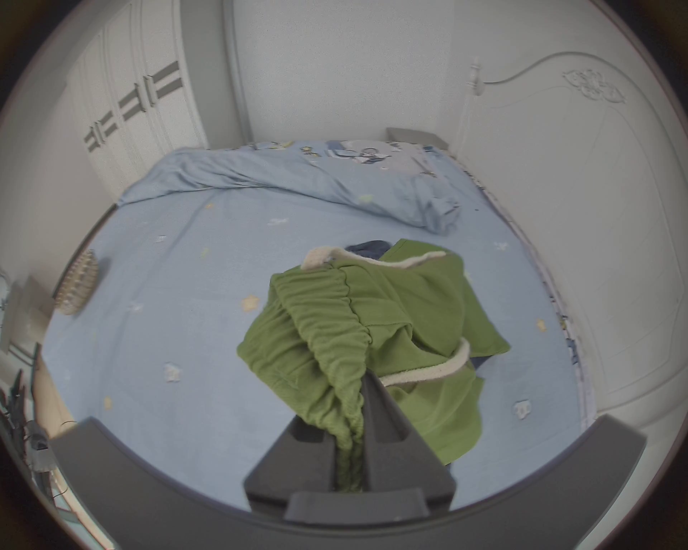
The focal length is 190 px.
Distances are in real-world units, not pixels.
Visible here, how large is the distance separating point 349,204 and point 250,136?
1504 mm

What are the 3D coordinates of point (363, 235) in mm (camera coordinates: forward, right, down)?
(425, 48, -95)

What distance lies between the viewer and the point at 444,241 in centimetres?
41.8

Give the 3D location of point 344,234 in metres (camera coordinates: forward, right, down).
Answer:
(0.425, 0.003, -0.095)

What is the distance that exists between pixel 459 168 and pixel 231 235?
968mm

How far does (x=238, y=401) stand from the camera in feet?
0.73

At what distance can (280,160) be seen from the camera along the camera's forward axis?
53.3 cm

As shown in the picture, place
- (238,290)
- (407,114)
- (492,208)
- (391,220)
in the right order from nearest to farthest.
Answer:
1. (238,290)
2. (391,220)
3. (492,208)
4. (407,114)

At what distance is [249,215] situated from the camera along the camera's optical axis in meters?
0.47

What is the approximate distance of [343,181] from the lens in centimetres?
46.4

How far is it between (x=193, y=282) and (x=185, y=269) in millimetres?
60

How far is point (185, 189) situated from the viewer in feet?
1.96

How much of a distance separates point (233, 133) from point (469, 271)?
171.7 cm

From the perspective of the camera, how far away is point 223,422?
200 mm

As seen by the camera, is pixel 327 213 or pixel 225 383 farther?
pixel 327 213

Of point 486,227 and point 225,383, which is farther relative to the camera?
point 486,227

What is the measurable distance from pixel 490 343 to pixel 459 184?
0.63 m

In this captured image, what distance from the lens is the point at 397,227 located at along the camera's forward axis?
1.448 feet

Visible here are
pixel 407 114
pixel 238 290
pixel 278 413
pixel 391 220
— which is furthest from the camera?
pixel 407 114

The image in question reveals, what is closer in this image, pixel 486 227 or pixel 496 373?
pixel 496 373

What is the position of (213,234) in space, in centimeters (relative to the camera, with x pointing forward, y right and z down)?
(43.4, -35.3, -11.3)

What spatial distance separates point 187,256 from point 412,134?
144.6cm

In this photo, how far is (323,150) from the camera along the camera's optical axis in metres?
0.73
